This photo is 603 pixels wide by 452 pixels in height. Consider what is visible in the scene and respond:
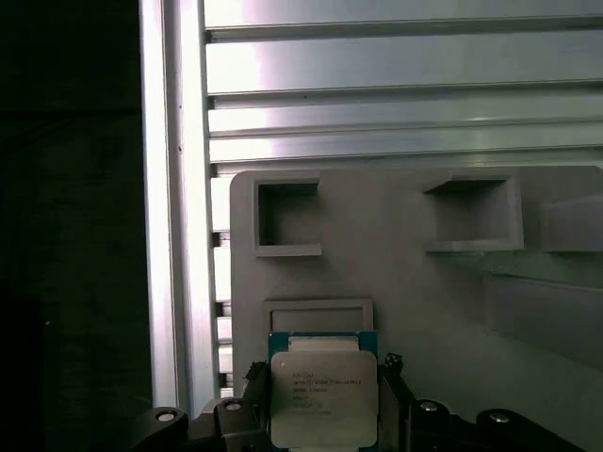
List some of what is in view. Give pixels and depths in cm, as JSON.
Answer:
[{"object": "grey fixture plate", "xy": [405, 273], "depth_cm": 20.8}, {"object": "cpu", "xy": [322, 395], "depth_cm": 14.7}, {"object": "box-shaped pocket", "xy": [285, 219], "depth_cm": 21.0}]

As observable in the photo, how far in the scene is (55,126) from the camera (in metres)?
1.053

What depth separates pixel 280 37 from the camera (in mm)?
223

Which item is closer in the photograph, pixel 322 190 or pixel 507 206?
pixel 507 206

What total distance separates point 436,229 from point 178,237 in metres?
0.147

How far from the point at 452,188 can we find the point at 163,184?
0.526 ft

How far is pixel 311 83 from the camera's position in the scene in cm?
22.0

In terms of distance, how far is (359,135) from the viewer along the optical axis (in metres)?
0.219

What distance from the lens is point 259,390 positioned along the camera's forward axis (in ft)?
0.424

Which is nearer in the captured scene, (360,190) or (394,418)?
(394,418)

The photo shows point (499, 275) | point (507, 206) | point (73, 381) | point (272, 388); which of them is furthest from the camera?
point (73, 381)

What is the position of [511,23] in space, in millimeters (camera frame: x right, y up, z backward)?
(127, 126, -223)

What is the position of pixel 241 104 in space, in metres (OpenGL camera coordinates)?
(-0.035, 0.074, -0.220)

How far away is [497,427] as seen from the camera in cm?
10.1

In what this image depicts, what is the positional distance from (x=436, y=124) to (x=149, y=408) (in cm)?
109.0

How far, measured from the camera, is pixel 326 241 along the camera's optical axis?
20.9 cm

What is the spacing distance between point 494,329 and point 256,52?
20.9 centimetres

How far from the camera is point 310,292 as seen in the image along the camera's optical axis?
207 mm
